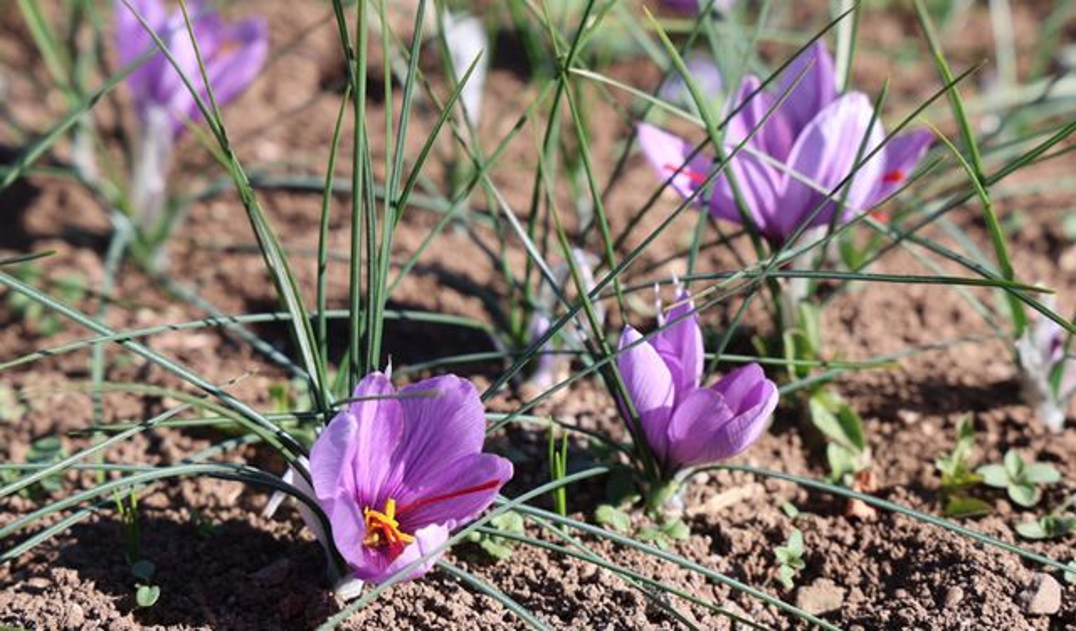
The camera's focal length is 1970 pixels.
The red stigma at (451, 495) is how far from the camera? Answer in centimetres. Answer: 44.0
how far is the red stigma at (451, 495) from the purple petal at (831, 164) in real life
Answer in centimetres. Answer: 14.3
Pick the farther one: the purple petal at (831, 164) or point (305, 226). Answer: point (305, 226)
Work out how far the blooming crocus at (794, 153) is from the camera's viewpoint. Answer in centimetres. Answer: 51.0
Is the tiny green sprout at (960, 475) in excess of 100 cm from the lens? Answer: no
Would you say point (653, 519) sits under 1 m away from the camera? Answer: yes
